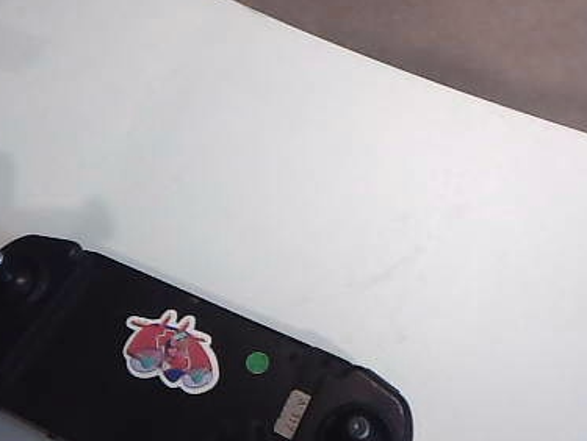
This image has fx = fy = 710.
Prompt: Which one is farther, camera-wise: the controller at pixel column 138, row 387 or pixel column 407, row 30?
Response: Pixel column 407, row 30 is further.

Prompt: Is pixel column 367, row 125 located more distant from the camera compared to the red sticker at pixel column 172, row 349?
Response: Yep

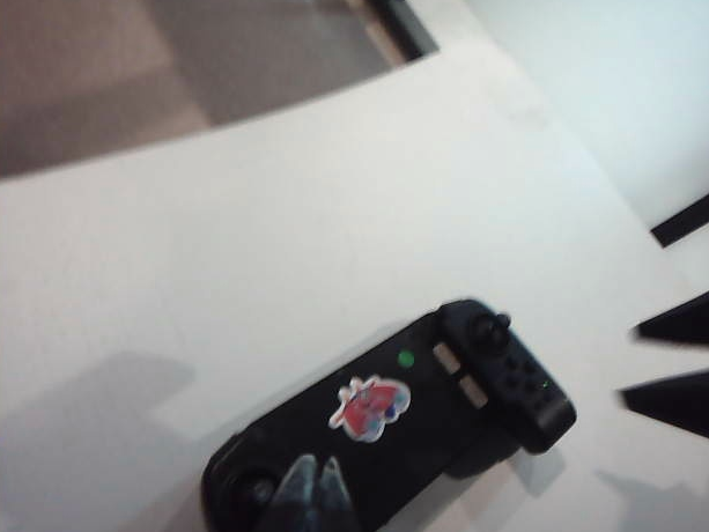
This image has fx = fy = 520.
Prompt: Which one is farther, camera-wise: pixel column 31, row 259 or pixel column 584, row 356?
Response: Pixel column 584, row 356 is further.

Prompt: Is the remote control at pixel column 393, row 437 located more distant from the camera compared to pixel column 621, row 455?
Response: Nope

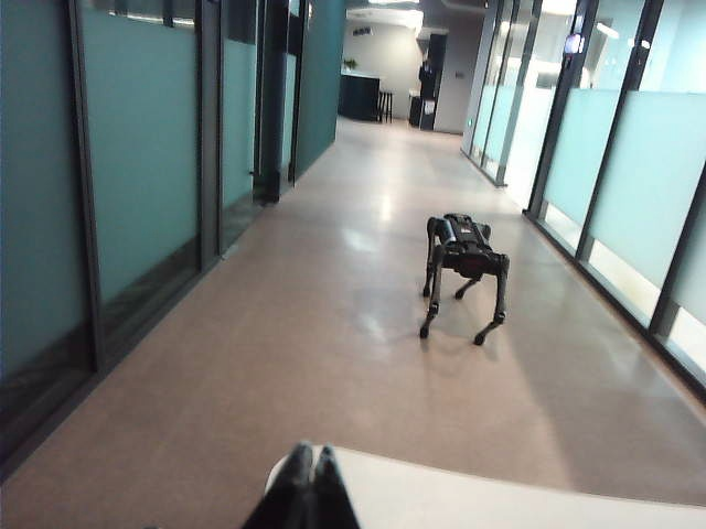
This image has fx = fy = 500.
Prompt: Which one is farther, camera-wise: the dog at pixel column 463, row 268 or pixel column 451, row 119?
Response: Pixel column 451, row 119 is further.

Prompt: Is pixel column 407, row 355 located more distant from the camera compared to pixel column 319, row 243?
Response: Nope

